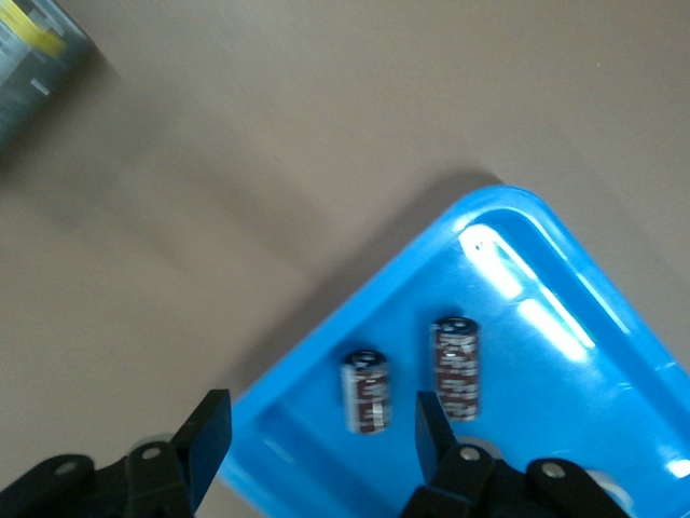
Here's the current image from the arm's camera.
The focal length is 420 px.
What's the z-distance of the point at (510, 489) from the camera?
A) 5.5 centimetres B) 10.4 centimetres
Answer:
B) 10.4 centimetres
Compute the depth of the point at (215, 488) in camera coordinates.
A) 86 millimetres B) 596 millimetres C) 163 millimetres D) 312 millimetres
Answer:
D) 312 millimetres
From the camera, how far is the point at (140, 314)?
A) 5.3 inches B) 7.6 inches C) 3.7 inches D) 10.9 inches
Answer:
D) 10.9 inches
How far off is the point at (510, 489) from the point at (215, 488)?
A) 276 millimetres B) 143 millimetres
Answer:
A) 276 millimetres
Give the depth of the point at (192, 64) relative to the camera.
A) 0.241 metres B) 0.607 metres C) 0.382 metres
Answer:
A) 0.241 metres
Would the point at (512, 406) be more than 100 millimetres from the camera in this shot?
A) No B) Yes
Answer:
B) Yes
